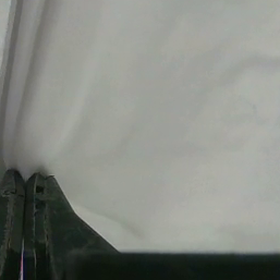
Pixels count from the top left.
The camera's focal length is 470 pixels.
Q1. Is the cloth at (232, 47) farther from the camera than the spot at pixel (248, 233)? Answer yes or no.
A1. no

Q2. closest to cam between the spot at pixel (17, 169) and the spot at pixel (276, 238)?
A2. spot at pixel (17, 169)

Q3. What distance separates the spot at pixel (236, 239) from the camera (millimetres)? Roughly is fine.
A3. 227

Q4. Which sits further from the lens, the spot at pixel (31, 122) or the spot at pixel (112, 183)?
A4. spot at pixel (112, 183)

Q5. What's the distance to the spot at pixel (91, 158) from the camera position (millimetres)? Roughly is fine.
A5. 157

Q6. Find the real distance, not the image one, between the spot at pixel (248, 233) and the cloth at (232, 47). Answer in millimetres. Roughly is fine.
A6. 95

